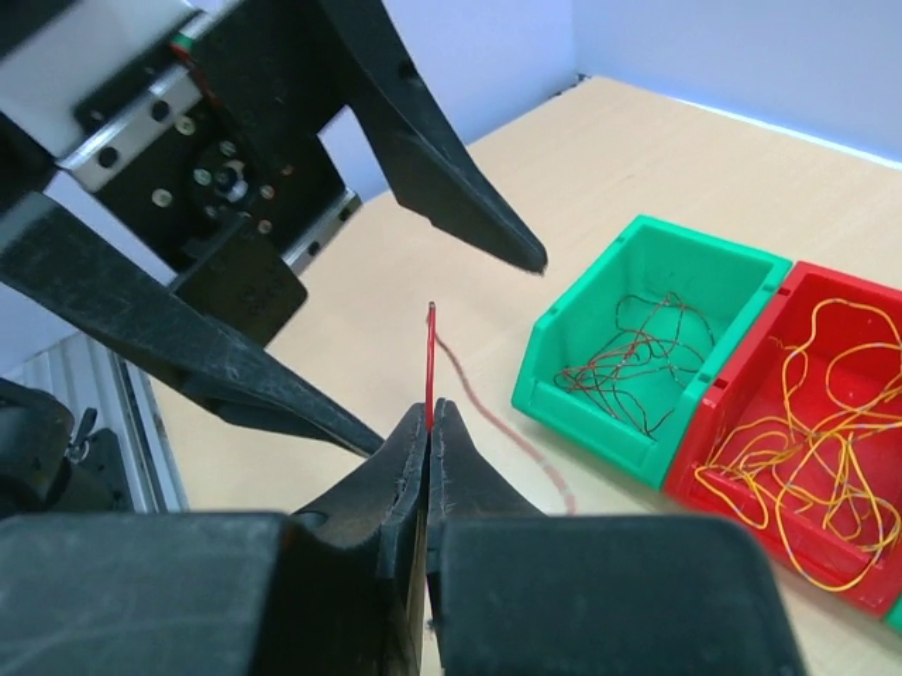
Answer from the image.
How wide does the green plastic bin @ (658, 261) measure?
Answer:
Approx. 11.6 cm
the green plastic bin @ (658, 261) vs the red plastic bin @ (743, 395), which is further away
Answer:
The green plastic bin
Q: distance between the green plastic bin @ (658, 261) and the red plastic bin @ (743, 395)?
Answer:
Approx. 13.5 cm
